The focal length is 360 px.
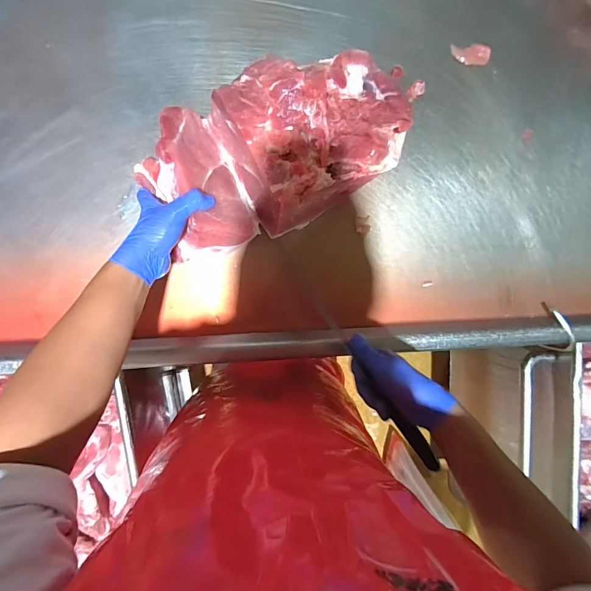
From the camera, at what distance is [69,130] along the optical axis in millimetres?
515

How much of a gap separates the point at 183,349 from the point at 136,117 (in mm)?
383

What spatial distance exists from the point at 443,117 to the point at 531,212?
0.701 feet

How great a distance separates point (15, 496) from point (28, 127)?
1.595ft

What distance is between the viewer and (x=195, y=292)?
1.777 feet

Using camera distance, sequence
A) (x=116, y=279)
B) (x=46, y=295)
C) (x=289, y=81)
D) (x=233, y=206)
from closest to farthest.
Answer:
(x=116, y=279)
(x=289, y=81)
(x=233, y=206)
(x=46, y=295)

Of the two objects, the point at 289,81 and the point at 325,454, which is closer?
the point at 325,454

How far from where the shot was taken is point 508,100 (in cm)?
59.0

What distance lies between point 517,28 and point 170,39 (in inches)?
21.66

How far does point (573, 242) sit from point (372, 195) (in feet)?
1.150

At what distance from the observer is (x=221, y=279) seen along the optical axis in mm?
545

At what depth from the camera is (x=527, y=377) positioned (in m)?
0.792

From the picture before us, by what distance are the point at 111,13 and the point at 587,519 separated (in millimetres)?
1675

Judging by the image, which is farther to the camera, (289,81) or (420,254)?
(420,254)

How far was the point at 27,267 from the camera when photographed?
20.76 inches

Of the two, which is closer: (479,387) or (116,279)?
(116,279)

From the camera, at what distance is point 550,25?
0.591 m

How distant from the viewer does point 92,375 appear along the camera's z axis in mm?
347

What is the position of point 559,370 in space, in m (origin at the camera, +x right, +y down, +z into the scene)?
(0.576, 0.163, 0.788)

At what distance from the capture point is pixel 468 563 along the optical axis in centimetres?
20.8

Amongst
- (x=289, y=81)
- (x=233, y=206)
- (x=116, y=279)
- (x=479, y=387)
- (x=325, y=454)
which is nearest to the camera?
(x=325, y=454)

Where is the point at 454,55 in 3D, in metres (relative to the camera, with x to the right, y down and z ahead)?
(0.255, -0.386, 0.580)

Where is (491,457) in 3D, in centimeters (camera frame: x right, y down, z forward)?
(20.9, 17.2, 38.5)
